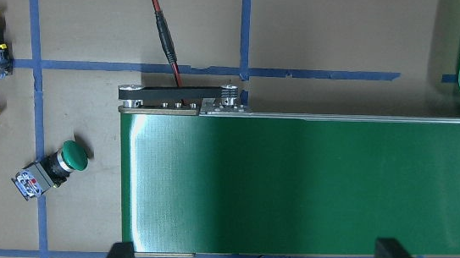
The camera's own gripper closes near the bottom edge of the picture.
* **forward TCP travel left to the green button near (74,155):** 29.6 cm
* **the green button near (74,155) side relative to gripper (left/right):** left
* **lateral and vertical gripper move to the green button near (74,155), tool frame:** left 18.3 cm / down 2.9 cm
